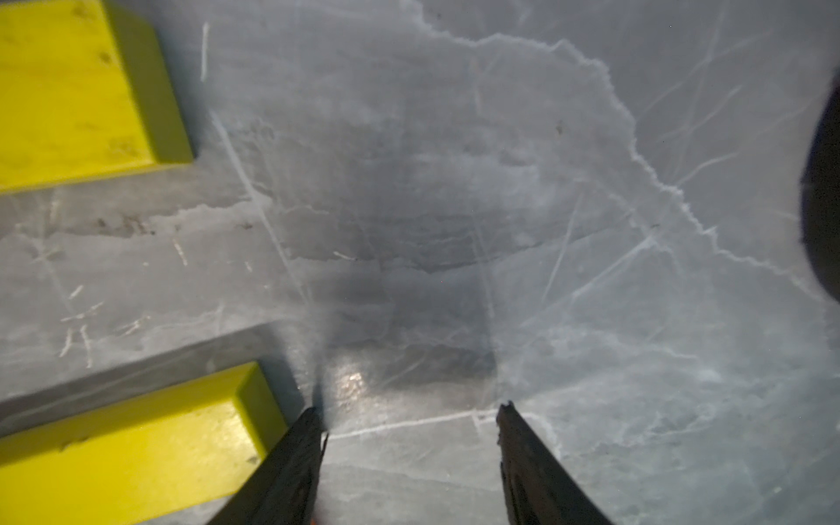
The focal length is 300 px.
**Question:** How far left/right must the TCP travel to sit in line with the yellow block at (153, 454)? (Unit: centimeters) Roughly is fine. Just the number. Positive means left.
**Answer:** 7

